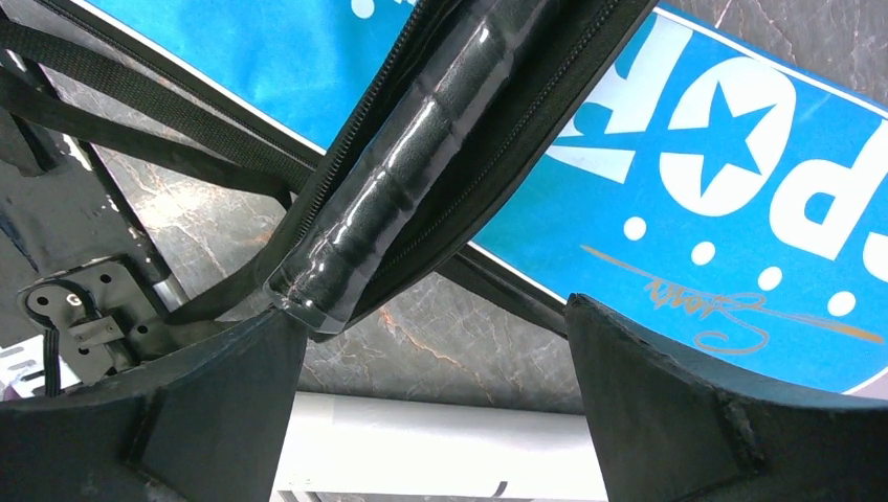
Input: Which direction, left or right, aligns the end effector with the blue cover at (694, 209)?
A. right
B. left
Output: A. right
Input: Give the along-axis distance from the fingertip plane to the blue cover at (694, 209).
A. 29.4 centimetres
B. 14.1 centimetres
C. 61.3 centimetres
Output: B. 14.1 centimetres
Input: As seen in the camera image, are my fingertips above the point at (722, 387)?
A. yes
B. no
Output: A. yes
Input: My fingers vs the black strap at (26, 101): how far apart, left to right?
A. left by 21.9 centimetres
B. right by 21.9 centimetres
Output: A. left by 21.9 centimetres
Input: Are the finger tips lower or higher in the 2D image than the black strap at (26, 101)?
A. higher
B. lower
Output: B. lower
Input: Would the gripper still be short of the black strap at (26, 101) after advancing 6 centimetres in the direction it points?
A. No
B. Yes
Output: B. Yes
